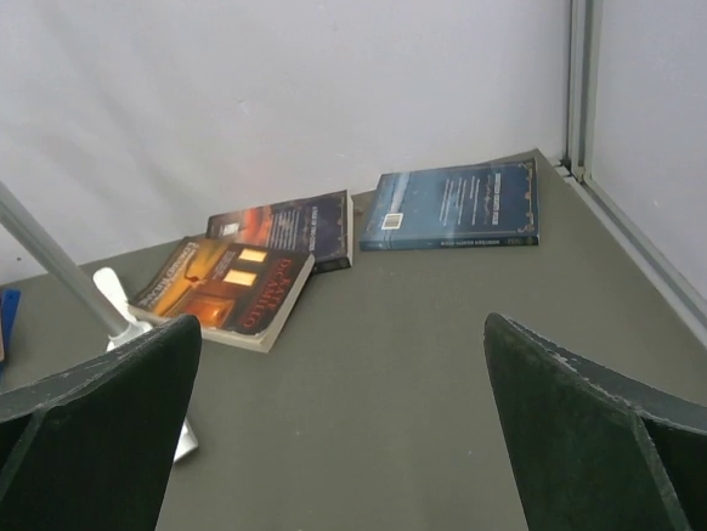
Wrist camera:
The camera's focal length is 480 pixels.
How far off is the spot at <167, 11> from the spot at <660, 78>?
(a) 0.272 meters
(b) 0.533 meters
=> b
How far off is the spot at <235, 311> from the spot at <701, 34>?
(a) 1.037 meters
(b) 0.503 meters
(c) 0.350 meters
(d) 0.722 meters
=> b
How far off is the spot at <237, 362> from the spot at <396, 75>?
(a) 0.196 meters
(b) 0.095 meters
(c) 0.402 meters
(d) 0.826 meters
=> c
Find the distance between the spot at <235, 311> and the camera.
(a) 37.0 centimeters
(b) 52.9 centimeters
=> b
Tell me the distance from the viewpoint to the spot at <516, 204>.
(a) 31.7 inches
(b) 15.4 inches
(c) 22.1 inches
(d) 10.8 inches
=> c
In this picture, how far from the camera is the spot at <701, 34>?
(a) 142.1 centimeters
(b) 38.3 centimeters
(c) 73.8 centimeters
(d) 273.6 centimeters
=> b
